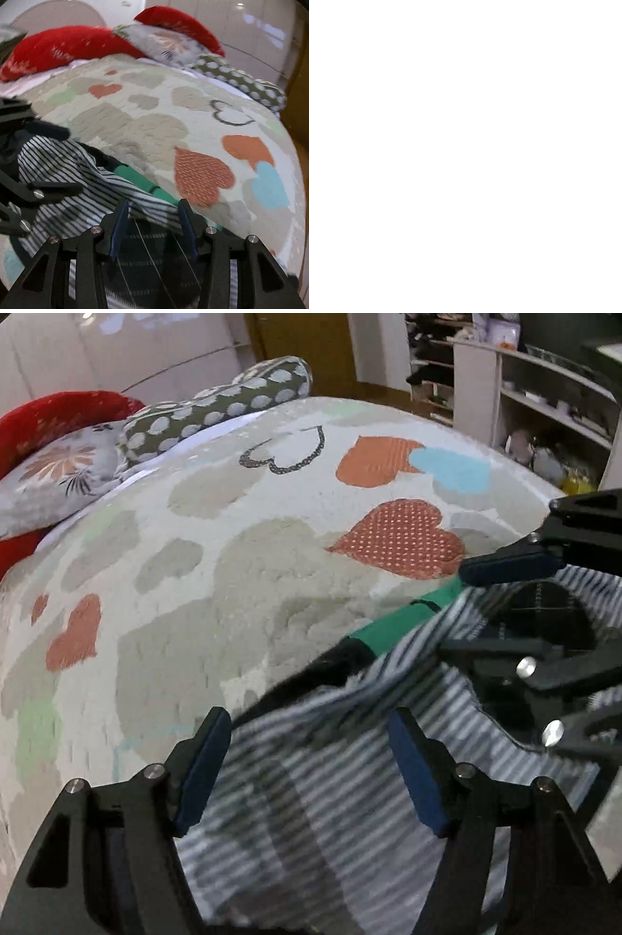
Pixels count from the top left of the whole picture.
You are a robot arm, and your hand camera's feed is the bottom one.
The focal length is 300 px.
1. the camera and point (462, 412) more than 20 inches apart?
Yes
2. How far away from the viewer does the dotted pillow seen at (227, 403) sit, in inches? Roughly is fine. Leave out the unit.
17
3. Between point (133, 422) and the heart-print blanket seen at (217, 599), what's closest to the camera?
heart-print blanket seen at (217, 599)
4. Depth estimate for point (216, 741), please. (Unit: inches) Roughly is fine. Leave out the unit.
4
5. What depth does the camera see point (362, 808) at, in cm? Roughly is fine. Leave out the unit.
11
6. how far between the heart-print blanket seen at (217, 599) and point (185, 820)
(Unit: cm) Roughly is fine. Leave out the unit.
16
